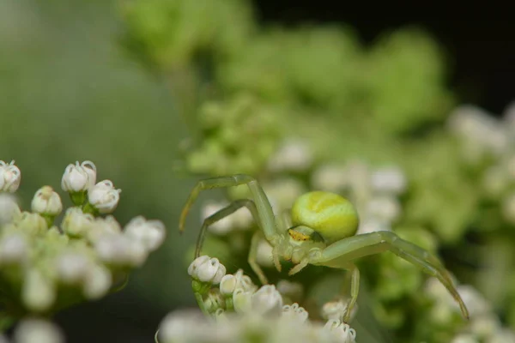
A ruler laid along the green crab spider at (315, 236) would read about 2.5 centimeters.
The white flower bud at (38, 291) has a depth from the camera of 7.4 centimeters.
